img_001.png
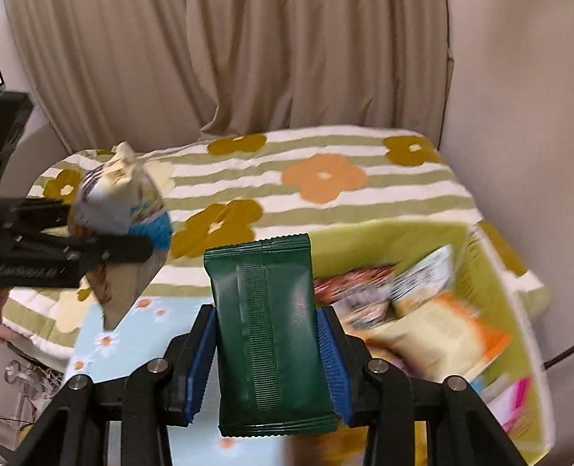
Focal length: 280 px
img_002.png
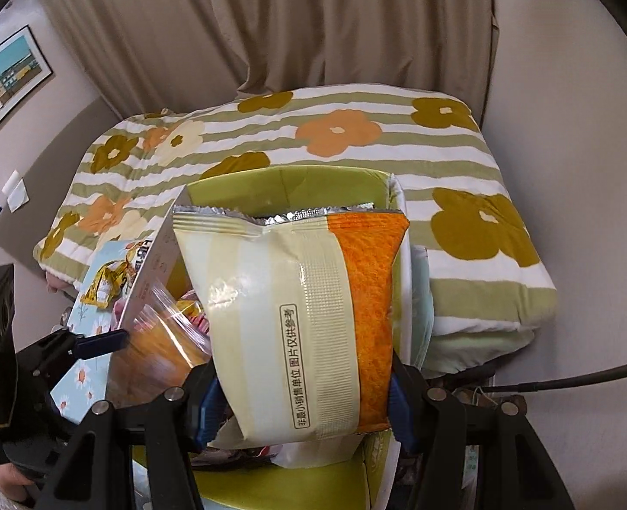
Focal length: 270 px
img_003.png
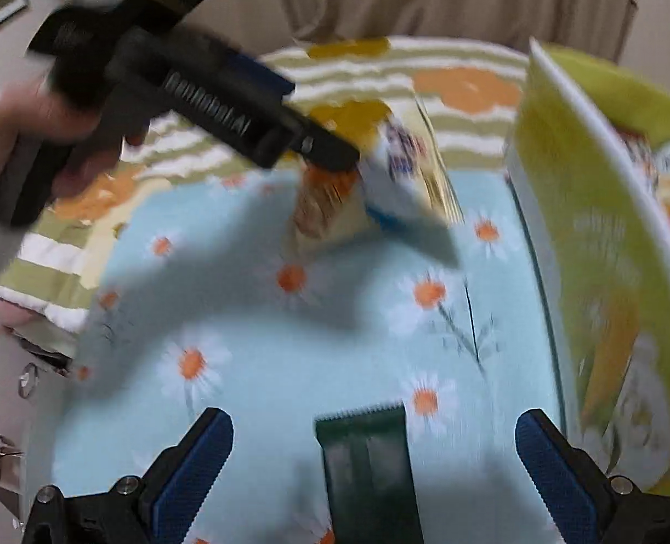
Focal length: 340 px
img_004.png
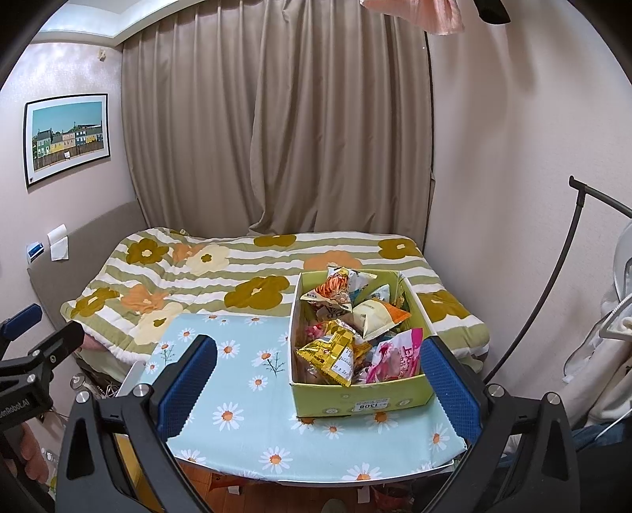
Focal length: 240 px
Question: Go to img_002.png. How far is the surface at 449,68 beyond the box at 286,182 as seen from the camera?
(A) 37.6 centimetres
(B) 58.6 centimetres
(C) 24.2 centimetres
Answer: B

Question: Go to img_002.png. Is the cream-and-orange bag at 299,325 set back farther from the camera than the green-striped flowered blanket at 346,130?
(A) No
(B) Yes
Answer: A

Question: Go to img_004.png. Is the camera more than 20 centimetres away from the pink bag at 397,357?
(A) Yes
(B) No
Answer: A

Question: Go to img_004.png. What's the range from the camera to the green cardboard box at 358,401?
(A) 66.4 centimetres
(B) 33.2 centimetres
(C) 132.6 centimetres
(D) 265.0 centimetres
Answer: B

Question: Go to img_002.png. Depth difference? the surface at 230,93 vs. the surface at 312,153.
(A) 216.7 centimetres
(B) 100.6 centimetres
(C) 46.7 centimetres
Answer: C

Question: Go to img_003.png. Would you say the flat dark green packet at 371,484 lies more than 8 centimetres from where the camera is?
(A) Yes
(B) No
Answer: A

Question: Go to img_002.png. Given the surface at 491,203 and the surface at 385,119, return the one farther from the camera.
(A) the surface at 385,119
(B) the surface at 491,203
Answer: A

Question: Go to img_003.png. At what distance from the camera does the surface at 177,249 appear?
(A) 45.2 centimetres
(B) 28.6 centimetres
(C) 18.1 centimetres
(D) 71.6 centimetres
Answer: B

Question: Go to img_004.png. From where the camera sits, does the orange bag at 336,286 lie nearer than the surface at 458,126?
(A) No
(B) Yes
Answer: B

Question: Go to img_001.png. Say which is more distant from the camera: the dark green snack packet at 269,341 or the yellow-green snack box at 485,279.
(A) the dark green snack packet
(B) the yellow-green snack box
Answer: B

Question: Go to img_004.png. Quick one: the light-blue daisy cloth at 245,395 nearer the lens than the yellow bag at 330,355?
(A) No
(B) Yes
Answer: A

